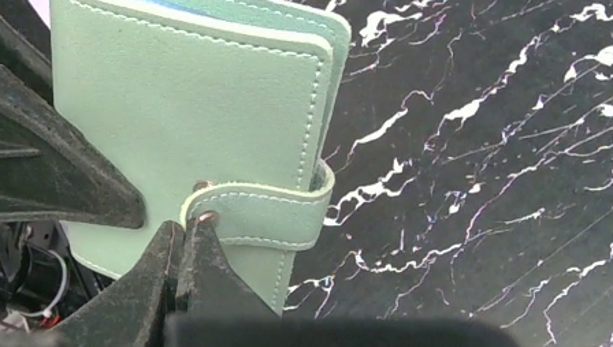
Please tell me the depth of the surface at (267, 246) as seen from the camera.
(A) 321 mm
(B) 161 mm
B
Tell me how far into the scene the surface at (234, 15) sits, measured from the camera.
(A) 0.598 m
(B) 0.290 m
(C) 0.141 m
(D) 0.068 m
C
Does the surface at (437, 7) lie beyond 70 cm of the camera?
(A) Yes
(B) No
B
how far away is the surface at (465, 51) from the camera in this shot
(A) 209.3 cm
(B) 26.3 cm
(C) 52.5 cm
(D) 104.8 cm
C
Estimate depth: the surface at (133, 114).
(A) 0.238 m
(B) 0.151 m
B
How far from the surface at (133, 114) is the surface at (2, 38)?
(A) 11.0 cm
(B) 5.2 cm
B
